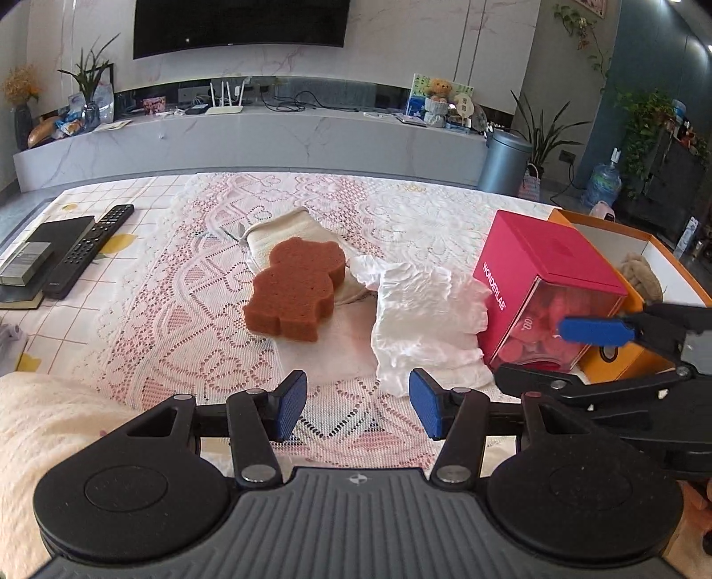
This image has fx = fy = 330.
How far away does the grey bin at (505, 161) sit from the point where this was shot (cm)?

Around 153.8 cm

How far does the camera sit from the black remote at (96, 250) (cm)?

Around 34.1 cm

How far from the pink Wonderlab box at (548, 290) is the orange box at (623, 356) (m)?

Around 0.137 m

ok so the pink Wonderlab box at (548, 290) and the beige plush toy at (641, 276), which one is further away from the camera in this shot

The beige plush toy

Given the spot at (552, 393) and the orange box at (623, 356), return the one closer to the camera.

The spot at (552, 393)

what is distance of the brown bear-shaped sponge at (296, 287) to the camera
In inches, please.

Around 11.2 in

